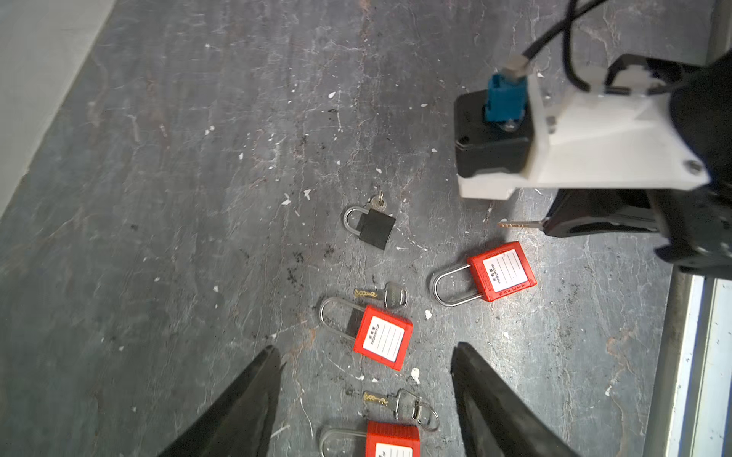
**Question:** Tell me: the spot at [235, 293] or the spot at [489, 253], which is nearer the camera?
**Answer:** The spot at [489, 253]

**Question:** How far off is the spot at [567, 125] from the loose key at [382, 296] (cm)?
**Answer:** Around 19.3 cm

**Question:** From where the camera sits, does the loose key at [382, 296] lie nearer than the spot at [451, 16]? Answer yes or no.
**Answer:** Yes

**Question:** Verify: the spot at [567, 125] has smaller depth from the camera than the spot at [82, 310]. Answer yes or no.
**Answer:** Yes

**Question:** In this picture, how far from the camera is the spot at [663, 112] (cm)?
**Answer:** Around 10.7 cm

**Question:** Tell me the distance from the viewpoint to the spot at [290, 345]. [cm]
**Answer:** Around 25.3 cm

**Question:** What's the 3D distance the spot at [451, 16] to the spot at [235, 293] (cm)?
**Answer:** Around 37.7 cm

